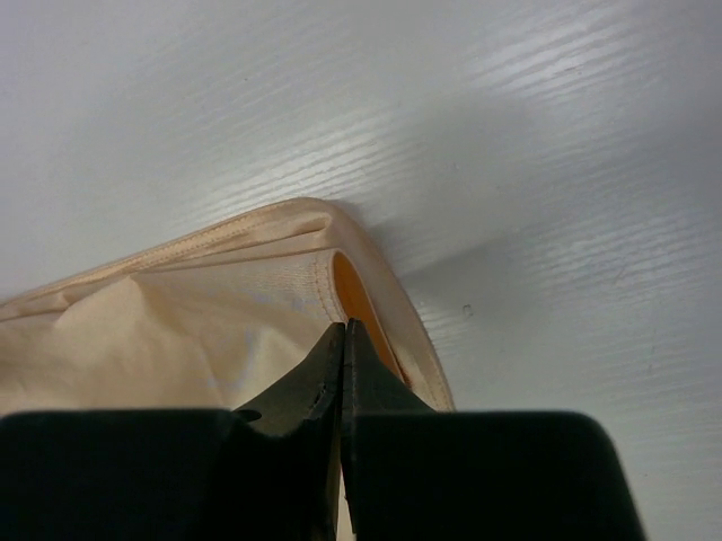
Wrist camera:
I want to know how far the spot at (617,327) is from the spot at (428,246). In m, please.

~0.076m

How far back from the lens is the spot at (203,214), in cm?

The camera is 19.3cm from the spot at (203,214).

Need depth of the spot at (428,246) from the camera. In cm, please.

It's roughly 17.2cm from the lens.

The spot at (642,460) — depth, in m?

Looks like 0.177m.

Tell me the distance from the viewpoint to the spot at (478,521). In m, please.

The depth is 0.029m.

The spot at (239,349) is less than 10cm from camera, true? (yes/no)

no

